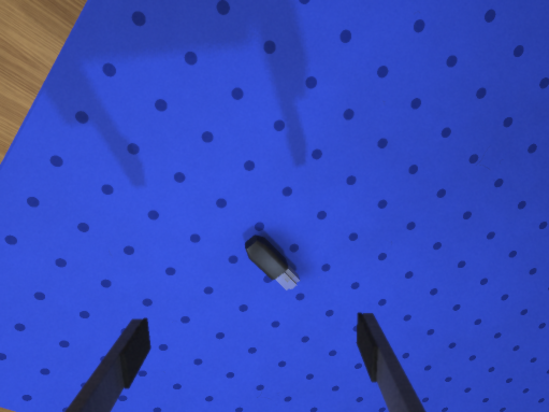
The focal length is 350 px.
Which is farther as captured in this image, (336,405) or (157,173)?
(336,405)

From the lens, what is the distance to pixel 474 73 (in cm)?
20.8

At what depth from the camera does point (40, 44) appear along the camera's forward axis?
0.732 meters

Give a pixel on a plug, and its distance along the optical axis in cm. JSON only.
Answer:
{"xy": [271, 261], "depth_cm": 22.4}

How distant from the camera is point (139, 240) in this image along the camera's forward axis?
22.0cm

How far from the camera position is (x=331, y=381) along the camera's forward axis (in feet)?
0.974

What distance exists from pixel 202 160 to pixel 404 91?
124 millimetres

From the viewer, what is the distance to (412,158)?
0.737ft

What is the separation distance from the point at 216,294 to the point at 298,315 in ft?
0.210

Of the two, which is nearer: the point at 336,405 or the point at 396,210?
the point at 396,210

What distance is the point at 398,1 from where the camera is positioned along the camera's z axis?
0.187 meters

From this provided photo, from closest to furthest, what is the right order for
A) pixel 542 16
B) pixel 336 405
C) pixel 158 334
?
pixel 542 16 → pixel 158 334 → pixel 336 405

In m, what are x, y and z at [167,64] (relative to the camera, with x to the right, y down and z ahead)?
(-0.055, -0.073, 0.183)

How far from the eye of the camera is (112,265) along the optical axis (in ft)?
0.736

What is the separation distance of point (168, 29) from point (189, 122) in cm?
4.6

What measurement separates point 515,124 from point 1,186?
308mm

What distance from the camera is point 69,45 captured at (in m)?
0.174

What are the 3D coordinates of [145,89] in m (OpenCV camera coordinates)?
(-0.068, -0.061, 0.186)
